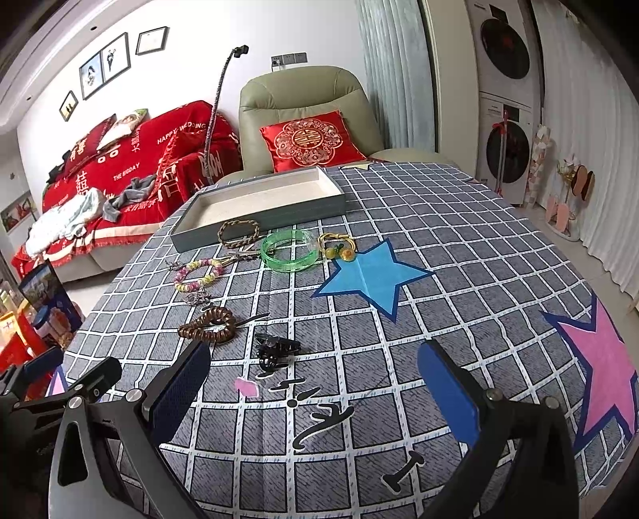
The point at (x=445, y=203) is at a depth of 387 millimeters.
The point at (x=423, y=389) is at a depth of 154 millimeters.
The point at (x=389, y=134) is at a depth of 1240 millimeters.
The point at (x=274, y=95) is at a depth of 1087 millimeters.
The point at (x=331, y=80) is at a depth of 1083 millimeters.
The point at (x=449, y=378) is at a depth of 75 millimeters.
